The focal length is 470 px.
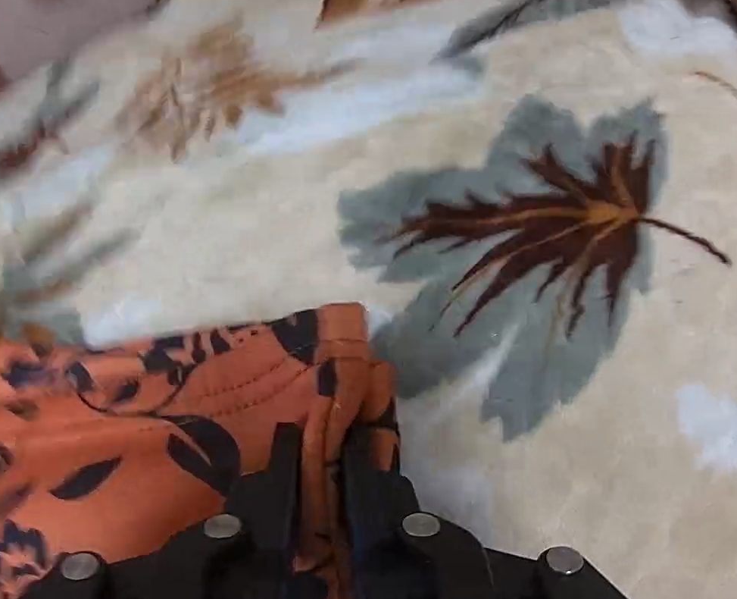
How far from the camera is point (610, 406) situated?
12.4 centimetres

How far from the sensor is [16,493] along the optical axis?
113 millimetres

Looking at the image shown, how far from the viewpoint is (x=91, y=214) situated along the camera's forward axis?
0.698 feet

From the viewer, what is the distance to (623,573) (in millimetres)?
98

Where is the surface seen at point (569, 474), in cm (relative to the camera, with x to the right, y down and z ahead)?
(5.8, 4.8, 11.6)

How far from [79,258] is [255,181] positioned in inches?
3.88

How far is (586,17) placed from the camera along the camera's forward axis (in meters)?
0.22

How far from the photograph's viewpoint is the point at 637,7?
0.720 feet

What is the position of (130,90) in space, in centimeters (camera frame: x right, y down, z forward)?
(-16.4, -15.0, 27.5)

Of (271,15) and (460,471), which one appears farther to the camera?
(271,15)

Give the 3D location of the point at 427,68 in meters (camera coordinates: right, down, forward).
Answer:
(0.032, -0.117, 0.216)

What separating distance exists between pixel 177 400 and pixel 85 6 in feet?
1.43

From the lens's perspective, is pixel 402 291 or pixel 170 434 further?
pixel 402 291

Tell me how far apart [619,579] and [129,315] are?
19.9 centimetres

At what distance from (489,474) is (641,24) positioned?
26.6 centimetres

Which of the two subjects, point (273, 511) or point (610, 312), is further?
point (610, 312)

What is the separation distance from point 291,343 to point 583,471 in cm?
9.2

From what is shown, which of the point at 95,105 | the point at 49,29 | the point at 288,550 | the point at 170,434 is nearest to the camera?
the point at 288,550

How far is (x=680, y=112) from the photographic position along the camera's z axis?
0.17m

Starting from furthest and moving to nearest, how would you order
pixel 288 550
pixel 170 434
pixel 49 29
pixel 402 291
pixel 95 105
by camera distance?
pixel 49 29, pixel 95 105, pixel 402 291, pixel 170 434, pixel 288 550

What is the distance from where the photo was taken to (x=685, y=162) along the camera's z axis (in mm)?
160

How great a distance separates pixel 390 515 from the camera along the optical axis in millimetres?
81

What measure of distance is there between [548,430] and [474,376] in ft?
0.09
